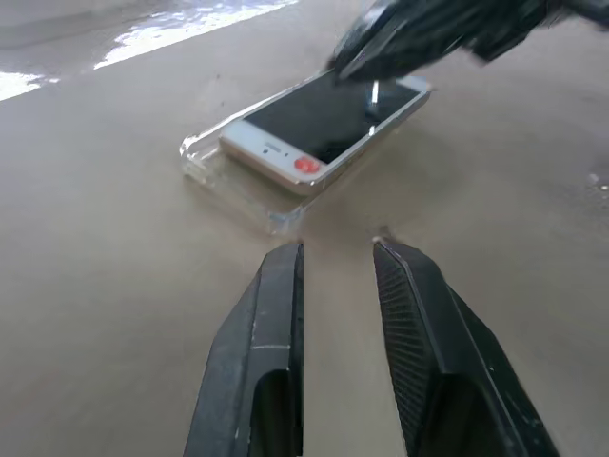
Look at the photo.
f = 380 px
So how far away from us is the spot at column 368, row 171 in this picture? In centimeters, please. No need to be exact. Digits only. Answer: 18
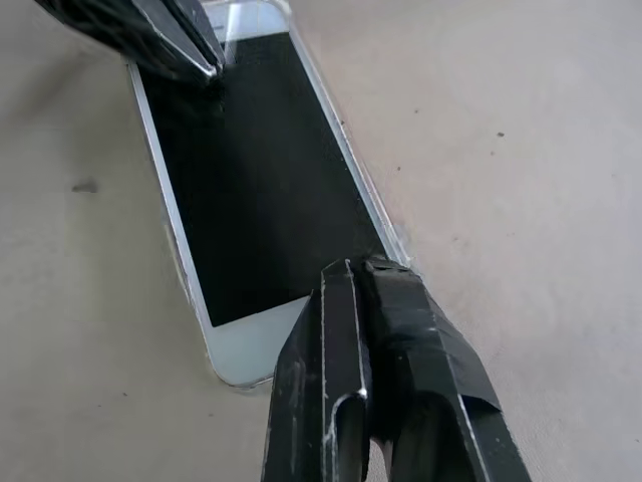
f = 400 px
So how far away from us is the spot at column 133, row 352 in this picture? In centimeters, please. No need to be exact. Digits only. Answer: 10
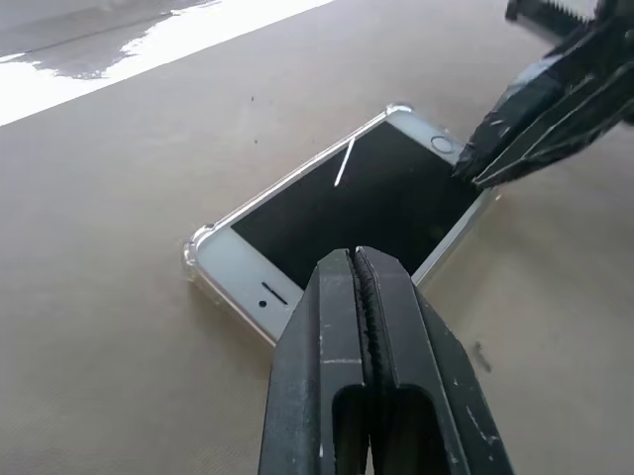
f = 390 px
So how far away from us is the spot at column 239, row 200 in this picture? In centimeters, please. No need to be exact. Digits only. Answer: 13
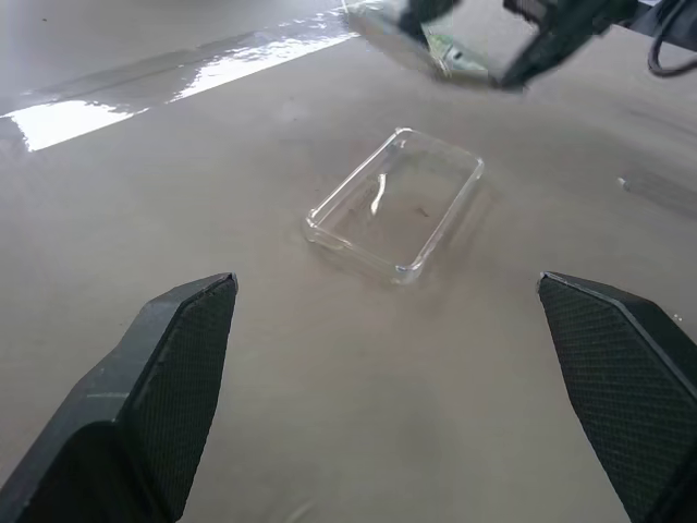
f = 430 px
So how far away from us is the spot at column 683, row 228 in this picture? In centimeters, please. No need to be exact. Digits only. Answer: 26
